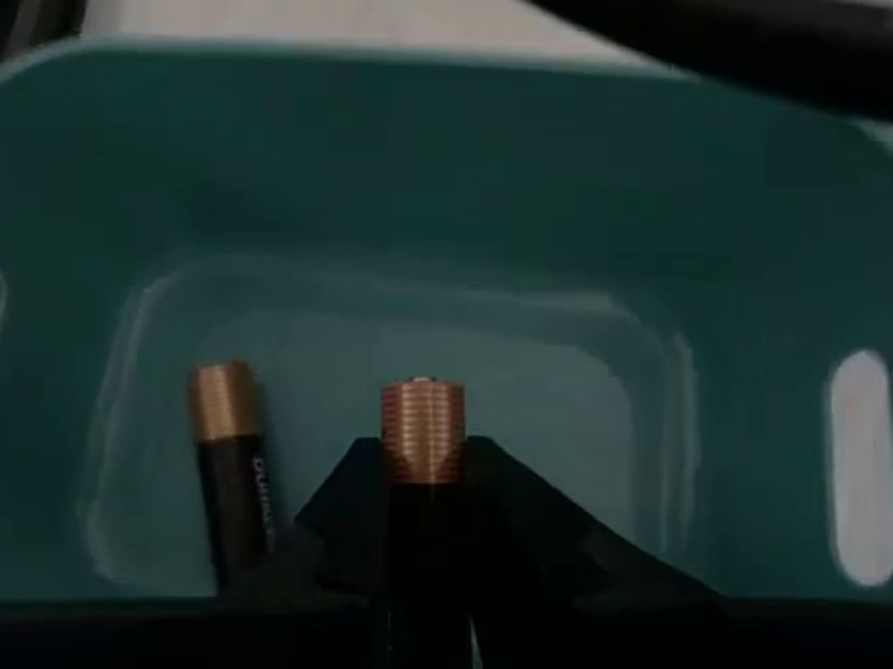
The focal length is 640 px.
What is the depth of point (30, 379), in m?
0.13
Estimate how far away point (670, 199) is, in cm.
11.7
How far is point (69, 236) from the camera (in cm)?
13.3
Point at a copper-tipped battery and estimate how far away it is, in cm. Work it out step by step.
Pixel: (224, 414)
Edges: (201, 478), (265, 470)
Apparent span = sqrt((265 - 201)^2 + (478 - 470)^2) = 64 px
Real span ≈ 1.3 cm
Distance from the camera = focal length * real span / apparent span = 640 * 1.3 / 64 = 13.0 cm
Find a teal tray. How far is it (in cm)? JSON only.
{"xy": [621, 246], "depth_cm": 13.2}
